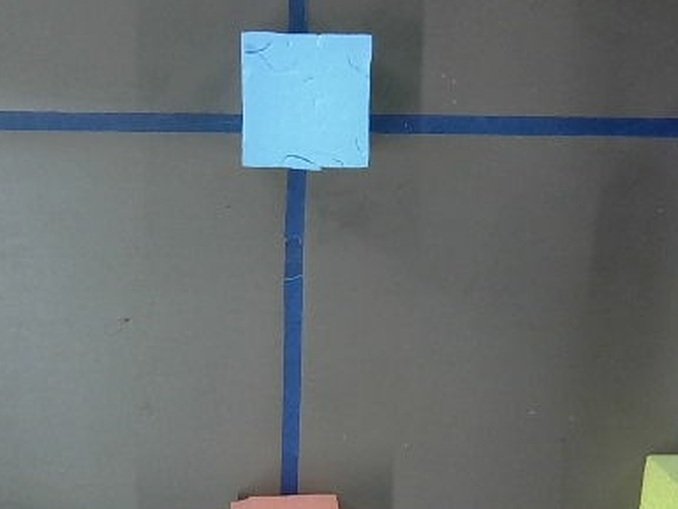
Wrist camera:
**What's the distance from my viewpoint to the point at 46,122? A rough figure will do.**
425 mm

**Guess how far the point at 108,316 is from the lens. A rough figure will do.**
447 mm

**If you measured from the camera, would the point at 36,368 or the point at 346,164 be closer?**
The point at 346,164

**how about the point at 550,284, is it farther than 200 mm from the camera**
Yes

